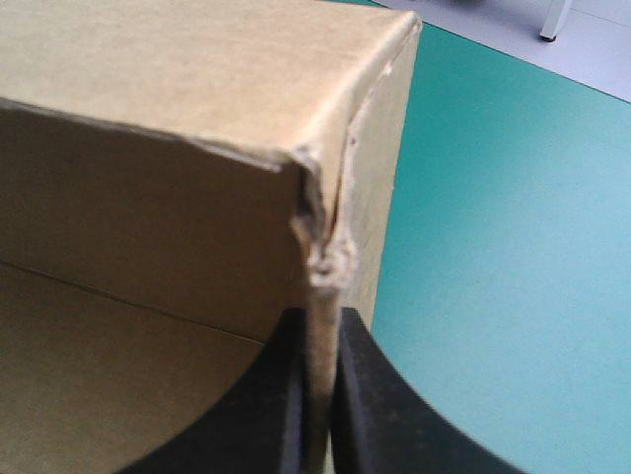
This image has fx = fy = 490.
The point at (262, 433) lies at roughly 6.8 centimeters from the camera.
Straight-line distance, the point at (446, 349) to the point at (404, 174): 12.4 centimeters.
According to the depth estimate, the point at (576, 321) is 26.4 centimeters from the camera.
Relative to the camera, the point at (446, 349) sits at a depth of 25.9 centimeters.
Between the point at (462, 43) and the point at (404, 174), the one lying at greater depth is the point at (462, 43).
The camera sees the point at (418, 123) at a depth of 36.3 centimeters.
